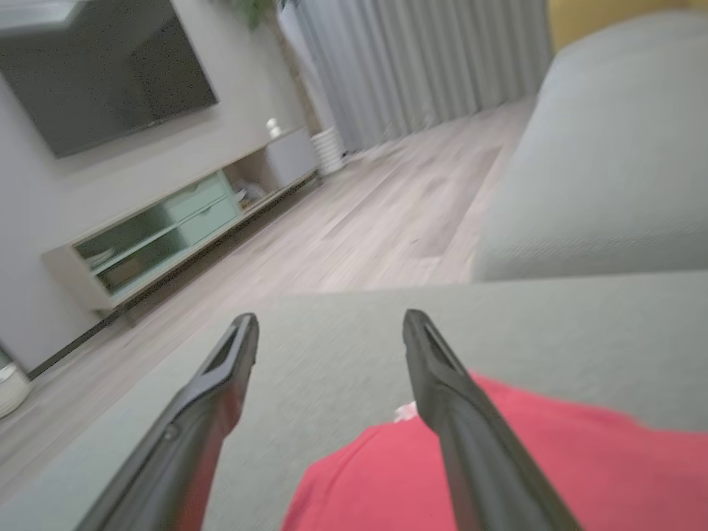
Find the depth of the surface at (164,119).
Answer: 89.6 inches or so.
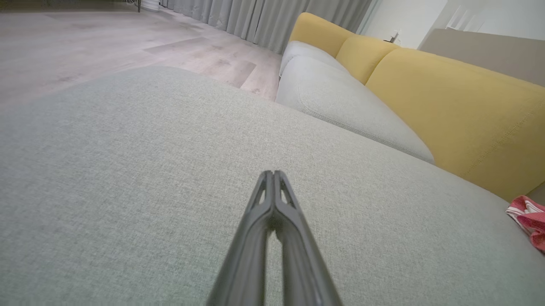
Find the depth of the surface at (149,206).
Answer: 6.4 inches or so.
